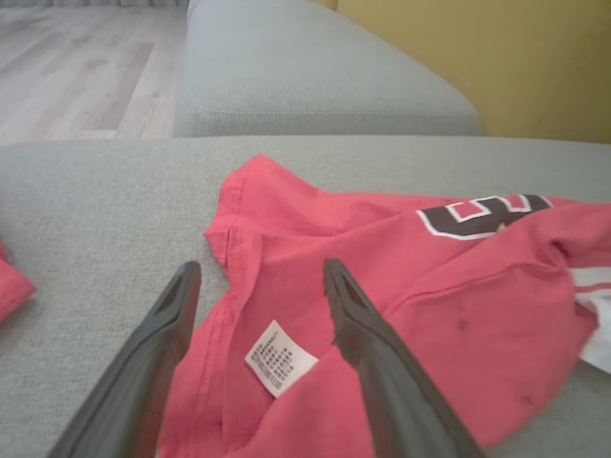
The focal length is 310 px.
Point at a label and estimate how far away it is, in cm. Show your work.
Position in the image: (277, 360)
Edge pixels: (258, 377), (294, 342)
Apparent size = √((294 - 258)² + (377 - 342)²) = 50 px
True size ≈ 2.3 cm
Distance = focal length × true size / apparent size = 310 × 2.3 / 50 = 14.3 cm
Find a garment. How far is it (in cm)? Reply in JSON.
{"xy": [461, 264], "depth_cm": 15.2}
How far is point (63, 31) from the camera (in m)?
2.131
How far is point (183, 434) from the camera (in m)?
0.125
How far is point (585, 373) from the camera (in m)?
0.160
